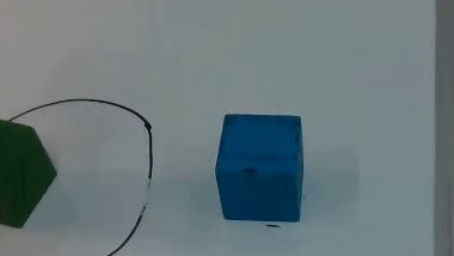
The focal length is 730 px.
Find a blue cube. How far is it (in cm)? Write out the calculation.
Position in the image: (261, 158)
Edges: (258, 220), (261, 115)
Size in the image = sqrt((261 - 258)**2 + (220 - 115)**2) = 105 px
True size ~ 6.6 cm
Depth = focal length * true size / size in the image = 730 * 6.6 / 105 = 45.9 cm
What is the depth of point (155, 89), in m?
0.55
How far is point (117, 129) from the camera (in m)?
0.53
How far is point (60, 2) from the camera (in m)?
0.63
